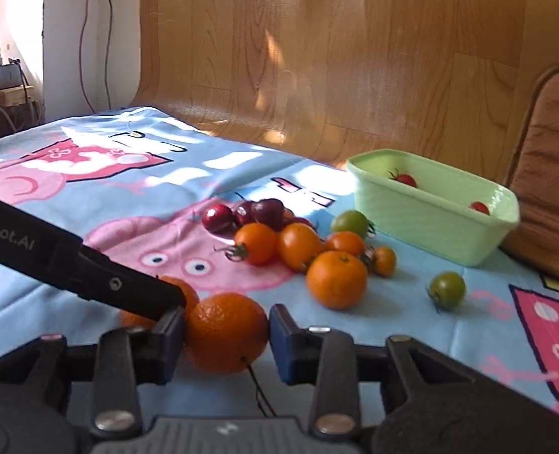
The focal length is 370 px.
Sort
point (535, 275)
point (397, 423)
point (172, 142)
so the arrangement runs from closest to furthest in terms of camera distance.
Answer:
point (397, 423) → point (535, 275) → point (172, 142)

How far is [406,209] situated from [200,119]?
447 millimetres

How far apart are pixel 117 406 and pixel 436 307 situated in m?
0.232

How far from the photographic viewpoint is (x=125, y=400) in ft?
0.197

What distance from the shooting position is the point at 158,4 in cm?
60.3

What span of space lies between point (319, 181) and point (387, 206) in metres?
0.138

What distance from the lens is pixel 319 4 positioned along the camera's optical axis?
0.472 metres

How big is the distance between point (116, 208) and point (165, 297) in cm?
20.0

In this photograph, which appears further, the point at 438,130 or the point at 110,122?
the point at 110,122

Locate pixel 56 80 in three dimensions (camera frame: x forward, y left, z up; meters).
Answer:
(0.665, 0.477, 0.326)

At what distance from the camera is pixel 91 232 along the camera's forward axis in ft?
0.884

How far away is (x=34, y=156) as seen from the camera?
415 millimetres

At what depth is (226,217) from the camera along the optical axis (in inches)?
11.48

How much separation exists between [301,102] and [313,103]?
0.022 metres

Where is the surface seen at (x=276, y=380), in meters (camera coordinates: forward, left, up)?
(0.175, 0.000, -0.076)

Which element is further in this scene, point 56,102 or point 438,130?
point 56,102

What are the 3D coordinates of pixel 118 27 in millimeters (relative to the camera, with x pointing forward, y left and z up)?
(674, 335, 439)

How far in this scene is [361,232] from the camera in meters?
0.300

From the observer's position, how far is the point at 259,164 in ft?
1.515

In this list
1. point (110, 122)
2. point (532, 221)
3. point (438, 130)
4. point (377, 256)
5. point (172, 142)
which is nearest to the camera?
point (377, 256)

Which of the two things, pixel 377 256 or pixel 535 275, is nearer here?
pixel 377 256

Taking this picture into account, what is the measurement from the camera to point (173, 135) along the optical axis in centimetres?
56.4

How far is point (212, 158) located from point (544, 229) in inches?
18.08
